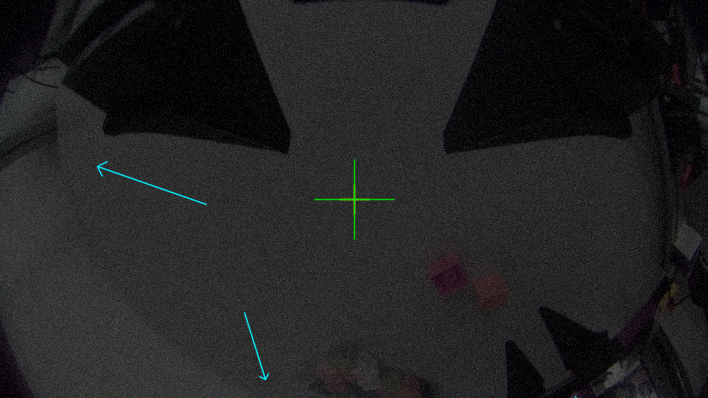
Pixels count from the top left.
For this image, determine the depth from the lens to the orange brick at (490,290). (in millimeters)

223 mm

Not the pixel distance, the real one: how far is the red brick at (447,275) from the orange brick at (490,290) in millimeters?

54 mm

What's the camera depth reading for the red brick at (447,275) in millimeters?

221 mm

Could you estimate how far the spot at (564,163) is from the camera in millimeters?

185 mm

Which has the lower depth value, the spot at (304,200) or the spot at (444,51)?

the spot at (444,51)

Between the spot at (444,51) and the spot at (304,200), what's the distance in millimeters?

174 mm

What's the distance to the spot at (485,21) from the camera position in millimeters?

143 mm

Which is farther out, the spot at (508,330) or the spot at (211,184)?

the spot at (508,330)

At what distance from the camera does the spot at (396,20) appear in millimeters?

152 mm

